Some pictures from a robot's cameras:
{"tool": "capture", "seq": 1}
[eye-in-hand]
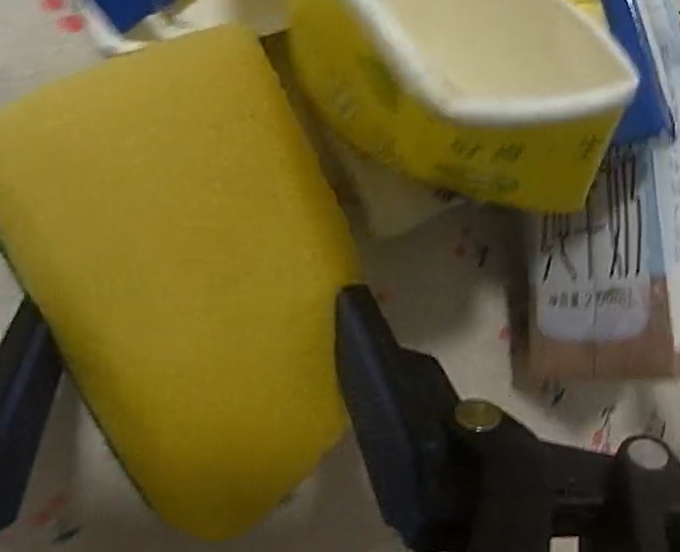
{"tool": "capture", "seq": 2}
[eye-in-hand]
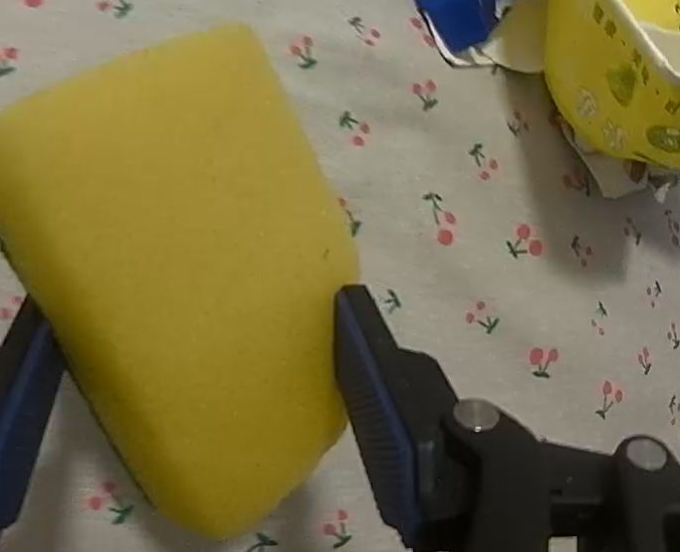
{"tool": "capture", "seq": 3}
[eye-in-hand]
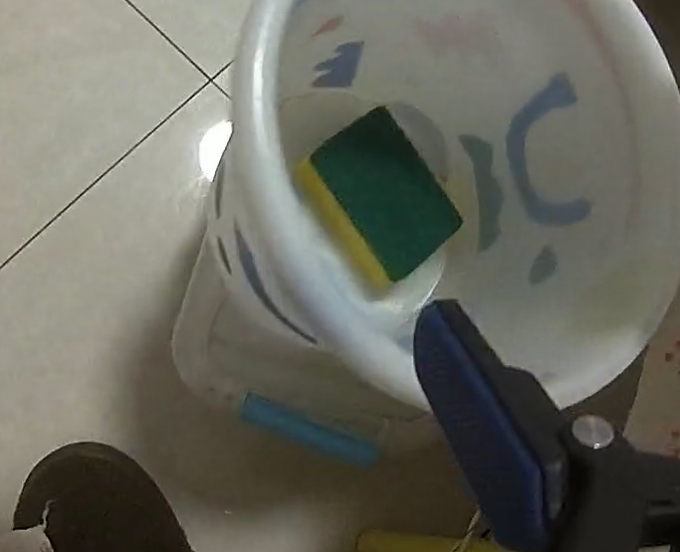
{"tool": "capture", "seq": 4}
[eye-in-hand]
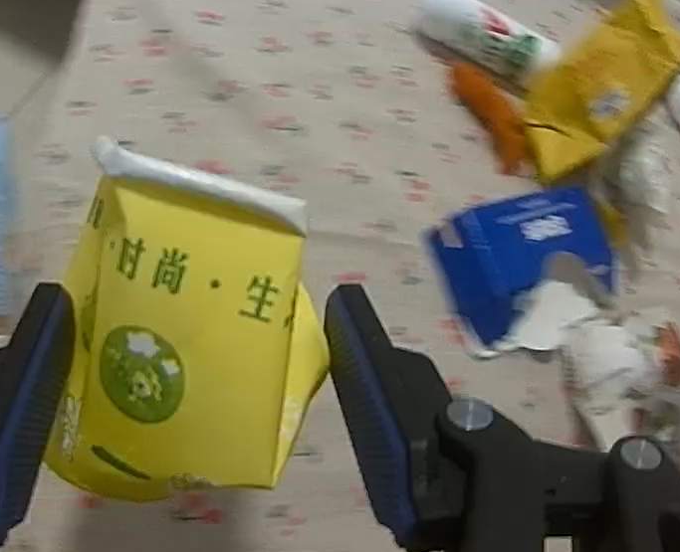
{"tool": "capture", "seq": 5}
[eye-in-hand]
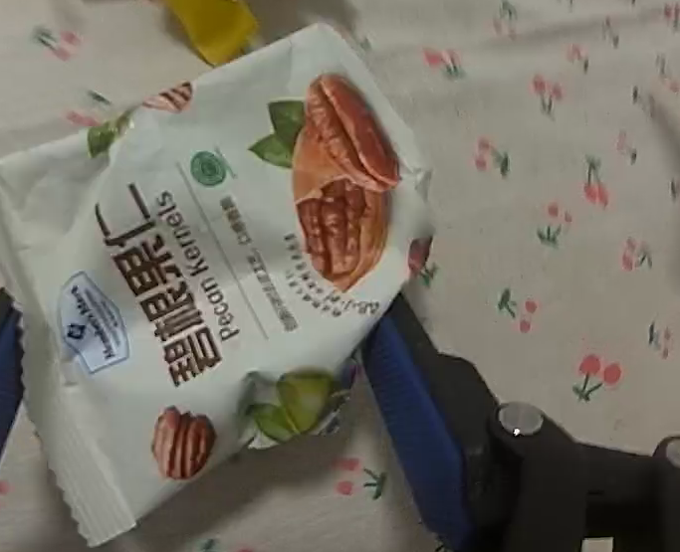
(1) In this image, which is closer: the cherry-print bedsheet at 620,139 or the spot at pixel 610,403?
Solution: the spot at pixel 610,403
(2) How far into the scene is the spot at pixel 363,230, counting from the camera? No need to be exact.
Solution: 5 in
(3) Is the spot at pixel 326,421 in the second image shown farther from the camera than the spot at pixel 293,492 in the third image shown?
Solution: no
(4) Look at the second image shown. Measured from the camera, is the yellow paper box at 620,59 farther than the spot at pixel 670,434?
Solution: no
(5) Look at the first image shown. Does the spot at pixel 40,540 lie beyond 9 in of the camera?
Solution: no
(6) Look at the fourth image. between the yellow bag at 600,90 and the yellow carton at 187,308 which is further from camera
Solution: the yellow bag
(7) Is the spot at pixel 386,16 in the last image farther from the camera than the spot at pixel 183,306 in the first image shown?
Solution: yes
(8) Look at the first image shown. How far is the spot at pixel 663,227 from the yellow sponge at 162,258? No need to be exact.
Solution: 5 in
